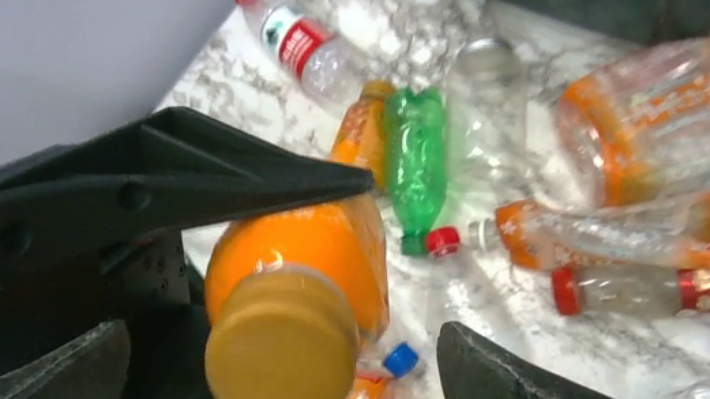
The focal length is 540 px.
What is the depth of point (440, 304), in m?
0.510
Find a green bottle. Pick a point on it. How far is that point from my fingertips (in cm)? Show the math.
Where the fingertips would meet: pixel (281, 334), depth ~ 14.9 cm
Green bottle: pixel (414, 116), depth ~ 50.3 cm
Forward = object depth - fingertip depth = 50.3 - 14.9 = 35.4 cm
Right of the fingertips ~ 11.2 cm
Down from the fingertips ~ -15.9 cm
Total distance = sqrt(forward**2 + right**2 + down**2) = sqrt(35.4**2 + 11.2**2 + (-15.9)**2) = 40.4 cm
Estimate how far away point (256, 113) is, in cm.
67.8
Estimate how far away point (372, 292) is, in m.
0.166
